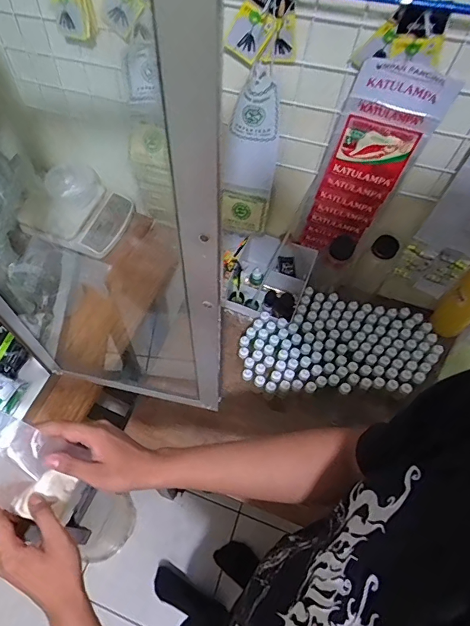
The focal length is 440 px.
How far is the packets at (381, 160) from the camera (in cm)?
67.7
